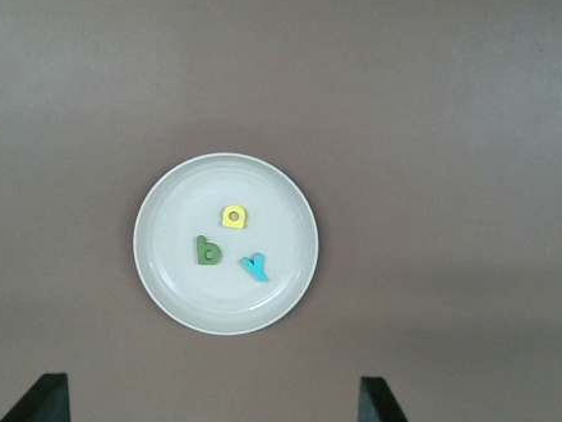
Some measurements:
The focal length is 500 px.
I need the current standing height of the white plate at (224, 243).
1.9 cm
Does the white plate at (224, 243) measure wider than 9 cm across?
yep
